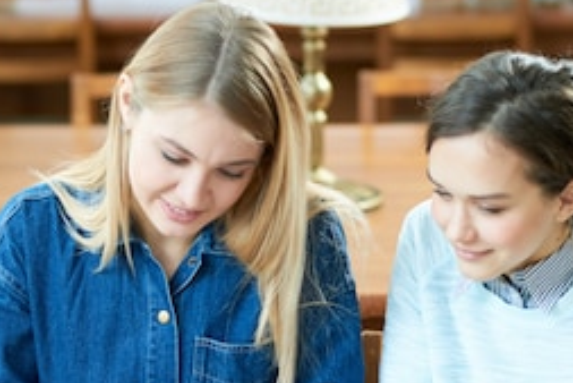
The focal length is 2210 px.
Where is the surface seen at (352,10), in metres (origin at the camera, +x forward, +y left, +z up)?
(3.43, -0.10, 0.28)

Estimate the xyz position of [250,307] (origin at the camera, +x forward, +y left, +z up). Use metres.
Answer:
(2.40, 0.04, -0.13)

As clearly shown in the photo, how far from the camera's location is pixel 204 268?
240 centimetres

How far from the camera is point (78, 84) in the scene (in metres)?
4.21

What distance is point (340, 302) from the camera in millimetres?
2405

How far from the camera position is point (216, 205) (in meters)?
2.28

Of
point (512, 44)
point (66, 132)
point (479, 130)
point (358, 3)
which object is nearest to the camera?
point (479, 130)

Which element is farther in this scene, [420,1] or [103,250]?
[420,1]

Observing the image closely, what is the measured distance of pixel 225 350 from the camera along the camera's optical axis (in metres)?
2.41

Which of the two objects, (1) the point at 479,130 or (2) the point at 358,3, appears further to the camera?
(2) the point at 358,3

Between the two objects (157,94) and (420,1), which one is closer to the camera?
(157,94)

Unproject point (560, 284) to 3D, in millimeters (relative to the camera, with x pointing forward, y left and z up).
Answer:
(2301, -283, -96)

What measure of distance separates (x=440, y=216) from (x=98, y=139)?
1.97 metres

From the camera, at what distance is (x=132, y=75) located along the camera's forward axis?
7.62 ft

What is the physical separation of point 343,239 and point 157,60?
1.02 feet

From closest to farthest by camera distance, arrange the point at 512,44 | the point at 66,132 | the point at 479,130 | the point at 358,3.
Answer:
the point at 479,130, the point at 358,3, the point at 66,132, the point at 512,44

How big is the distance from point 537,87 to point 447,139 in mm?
105

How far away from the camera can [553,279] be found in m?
2.30

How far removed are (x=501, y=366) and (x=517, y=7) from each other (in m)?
2.88

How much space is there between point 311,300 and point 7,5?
3150 millimetres

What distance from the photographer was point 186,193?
2.24 m

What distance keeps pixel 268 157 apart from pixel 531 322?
32 centimetres

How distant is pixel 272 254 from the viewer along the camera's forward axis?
2372 mm
